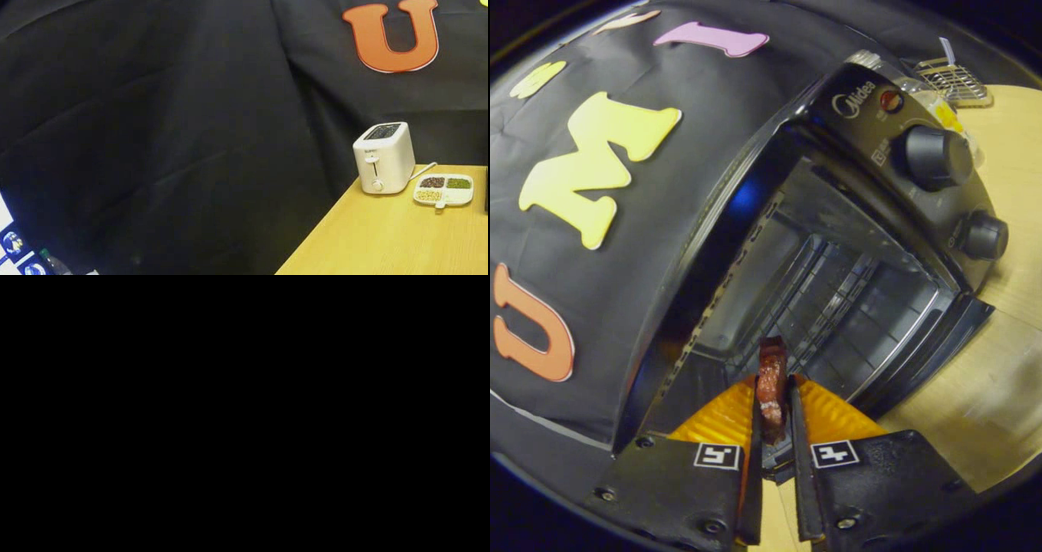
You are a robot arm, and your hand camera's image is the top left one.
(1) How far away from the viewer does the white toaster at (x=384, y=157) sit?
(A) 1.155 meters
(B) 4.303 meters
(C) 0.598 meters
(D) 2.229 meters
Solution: (C)
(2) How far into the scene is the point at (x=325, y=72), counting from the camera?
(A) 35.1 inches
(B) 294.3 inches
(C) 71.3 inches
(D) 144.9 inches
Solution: (A)
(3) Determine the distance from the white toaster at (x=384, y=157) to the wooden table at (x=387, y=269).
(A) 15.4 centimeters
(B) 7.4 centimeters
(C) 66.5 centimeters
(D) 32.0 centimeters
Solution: (D)
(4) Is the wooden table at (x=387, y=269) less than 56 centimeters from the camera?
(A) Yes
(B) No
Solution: (A)
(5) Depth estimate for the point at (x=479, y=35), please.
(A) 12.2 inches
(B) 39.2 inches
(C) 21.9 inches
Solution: (C)
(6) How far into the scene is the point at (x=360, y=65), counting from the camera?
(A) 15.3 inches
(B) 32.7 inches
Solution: (B)
